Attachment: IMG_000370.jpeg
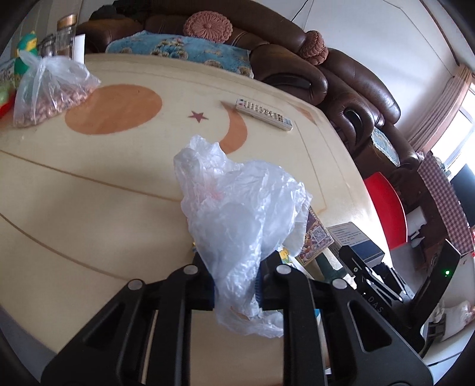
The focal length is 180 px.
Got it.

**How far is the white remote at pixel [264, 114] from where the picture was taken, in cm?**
38.0 centimeters

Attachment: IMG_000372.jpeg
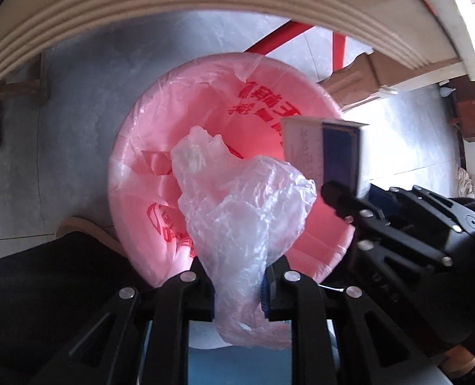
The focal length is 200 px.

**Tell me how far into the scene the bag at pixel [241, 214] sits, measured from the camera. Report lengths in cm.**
8.2 centimeters

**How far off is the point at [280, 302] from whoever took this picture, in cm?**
6.7 centimeters

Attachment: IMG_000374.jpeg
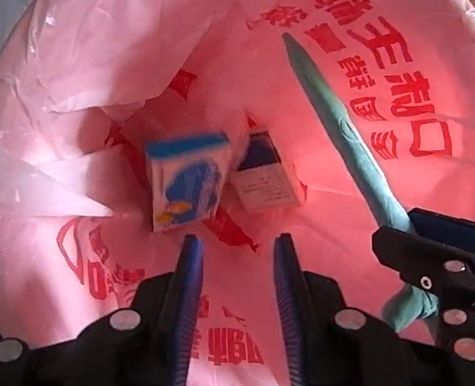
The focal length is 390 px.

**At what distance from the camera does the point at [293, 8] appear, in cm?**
20.3 centimeters

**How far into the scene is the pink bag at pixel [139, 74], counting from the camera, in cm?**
22.3 centimeters

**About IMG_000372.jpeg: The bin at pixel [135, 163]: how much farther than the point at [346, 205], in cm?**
3.4 centimeters

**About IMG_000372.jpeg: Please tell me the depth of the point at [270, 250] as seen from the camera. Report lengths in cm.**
8.6 centimeters

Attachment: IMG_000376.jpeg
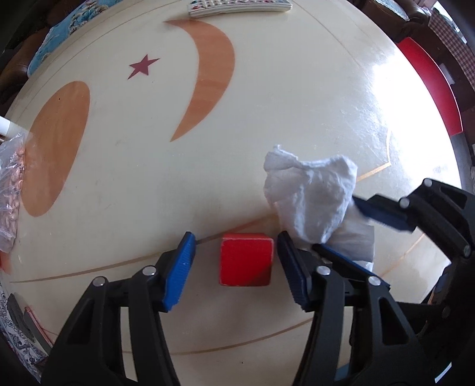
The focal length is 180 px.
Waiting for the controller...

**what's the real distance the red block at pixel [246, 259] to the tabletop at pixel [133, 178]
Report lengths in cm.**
10.6 centimeters

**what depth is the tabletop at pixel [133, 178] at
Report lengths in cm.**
13.0 centimeters

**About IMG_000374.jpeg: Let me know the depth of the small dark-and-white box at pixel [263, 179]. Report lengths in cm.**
37.0 centimeters

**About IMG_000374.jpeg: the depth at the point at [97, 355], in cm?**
6.9 centimeters

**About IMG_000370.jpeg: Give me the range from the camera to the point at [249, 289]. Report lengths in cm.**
7.5 centimeters

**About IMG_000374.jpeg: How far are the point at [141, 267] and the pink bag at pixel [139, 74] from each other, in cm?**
13.4 centimeters

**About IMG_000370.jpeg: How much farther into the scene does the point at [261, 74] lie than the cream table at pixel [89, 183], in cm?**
72.8 centimeters

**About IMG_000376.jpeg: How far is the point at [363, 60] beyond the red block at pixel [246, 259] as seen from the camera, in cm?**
5.6 centimeters

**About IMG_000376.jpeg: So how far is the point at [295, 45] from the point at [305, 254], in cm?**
20.7 centimeters

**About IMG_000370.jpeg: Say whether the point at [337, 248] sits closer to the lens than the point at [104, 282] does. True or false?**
false

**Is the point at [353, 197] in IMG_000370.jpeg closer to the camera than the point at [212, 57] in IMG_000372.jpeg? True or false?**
false

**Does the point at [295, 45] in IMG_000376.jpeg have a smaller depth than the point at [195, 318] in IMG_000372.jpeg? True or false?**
false

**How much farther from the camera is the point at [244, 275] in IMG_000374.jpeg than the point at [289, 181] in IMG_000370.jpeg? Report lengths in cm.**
22.8 centimeters

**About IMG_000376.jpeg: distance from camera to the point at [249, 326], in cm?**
11.9 centimeters

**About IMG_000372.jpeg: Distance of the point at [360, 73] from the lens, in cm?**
23.3 centimeters

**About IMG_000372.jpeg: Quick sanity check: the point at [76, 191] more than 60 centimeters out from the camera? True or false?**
false

